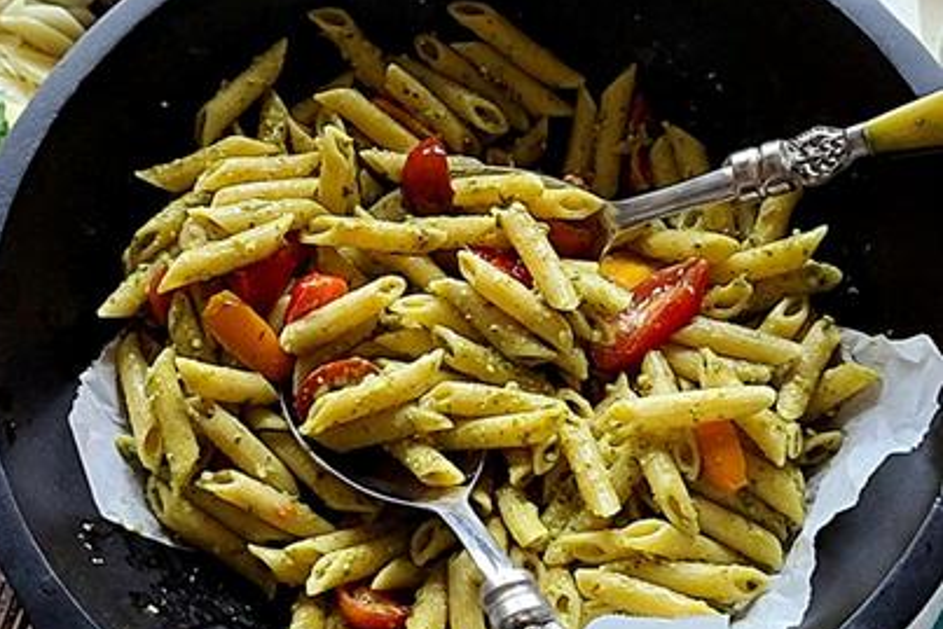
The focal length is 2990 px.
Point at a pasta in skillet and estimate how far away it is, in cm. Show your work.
Pixel: (466, 351)
Edges: (129, 253), (824, 457)
Apparent span = sqrt((824 - 129)^2 + (457 - 253)^2) = 724 px
Real span ≈ 22.3 cm
Distance = focal length * real span / apparent span = 2990 * 22.3 / 724 = 92.1 cm
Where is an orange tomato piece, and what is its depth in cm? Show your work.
Pixel: (246, 335)
Edges: (209, 298), (286, 377)
Apparent span = sqrt((286 - 209)^2 + (377 - 298)^2) = 110 px
Real span ≈ 3.4 cm
Distance = focal length * real span / apparent span = 2990 * 3.4 / 110 = 92.4 cm
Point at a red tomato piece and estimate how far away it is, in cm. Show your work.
Pixel: (654, 314)
Edges: (597, 368), (705, 263)
Apparent span = sqrt((705 - 597)^2 + (368 - 263)^2) = 151 px
Real span ≈ 4.7 cm
Distance = focal length * real span / apparent span = 2990 * 4.7 / 151 = 93.1 cm
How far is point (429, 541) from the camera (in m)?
0.903
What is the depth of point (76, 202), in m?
0.926
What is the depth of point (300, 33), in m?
0.966
